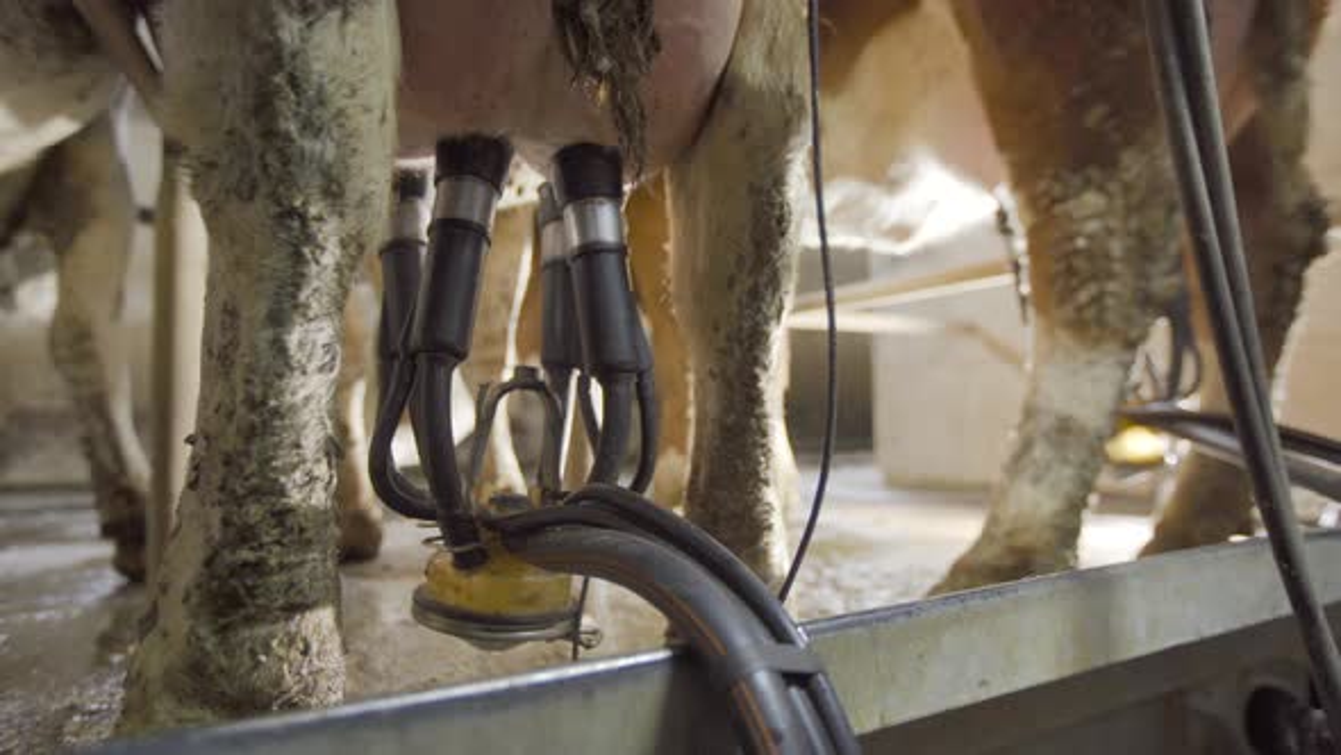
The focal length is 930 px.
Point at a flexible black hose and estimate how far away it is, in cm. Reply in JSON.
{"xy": [444, 455], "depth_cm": 60.7}
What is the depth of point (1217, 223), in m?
0.513
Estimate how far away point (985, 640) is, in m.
0.474
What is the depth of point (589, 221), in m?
0.657
